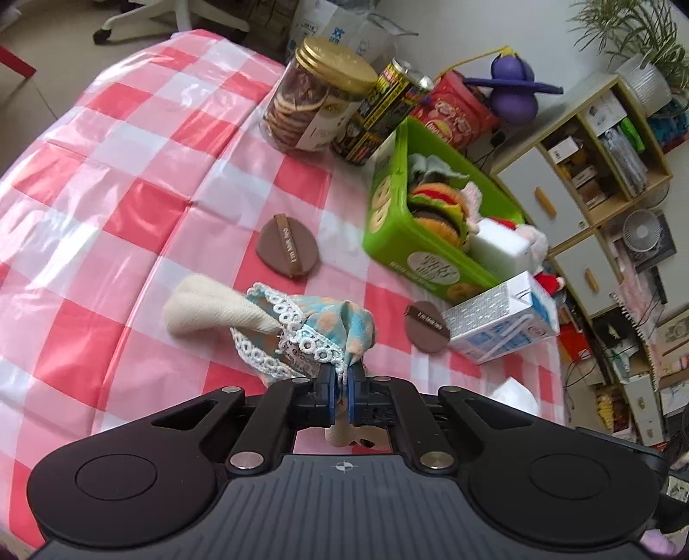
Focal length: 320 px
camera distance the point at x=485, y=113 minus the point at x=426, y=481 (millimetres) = 831
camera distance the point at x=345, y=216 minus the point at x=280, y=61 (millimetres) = -618
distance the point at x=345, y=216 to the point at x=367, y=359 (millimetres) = 142
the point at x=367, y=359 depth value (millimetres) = 257
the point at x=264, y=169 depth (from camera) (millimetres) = 282
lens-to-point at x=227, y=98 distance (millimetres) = 294
